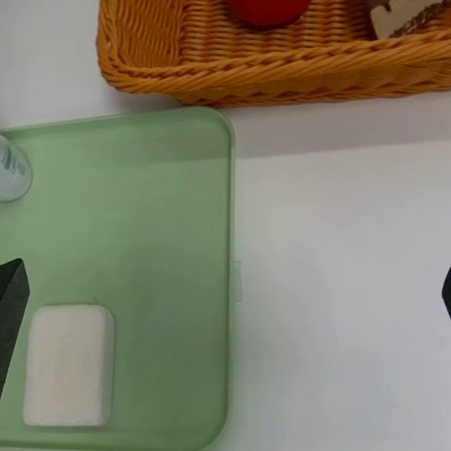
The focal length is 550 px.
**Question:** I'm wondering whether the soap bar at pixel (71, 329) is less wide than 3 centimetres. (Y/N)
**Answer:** N.

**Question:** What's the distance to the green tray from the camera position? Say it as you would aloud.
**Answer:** Forty-three centimetres.

